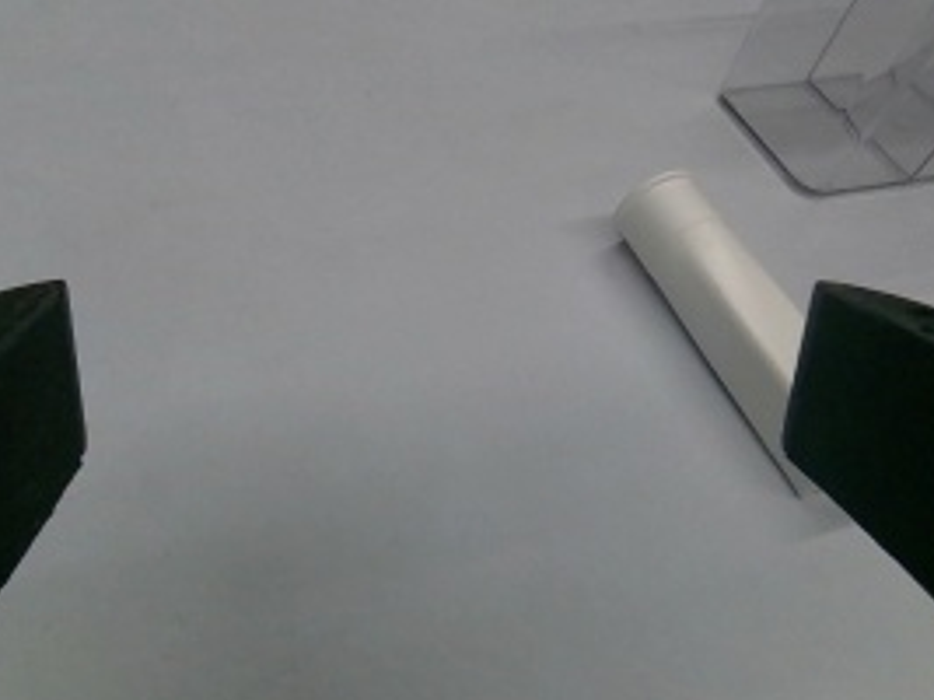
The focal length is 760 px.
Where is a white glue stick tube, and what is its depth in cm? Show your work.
Position in the image: (736, 313)
Endpoints: (705, 352), (787, 297)
Size in pixels = √((787 - 705)² + (352 - 297)²) = 99 px
True size ≈ 2.4 cm
Distance from the camera = focal length · true size / size in pixels = 760 · 2.4 / 99 = 18.4 cm
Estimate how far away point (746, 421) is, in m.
0.20
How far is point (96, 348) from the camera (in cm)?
19.3
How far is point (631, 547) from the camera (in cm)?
17.2
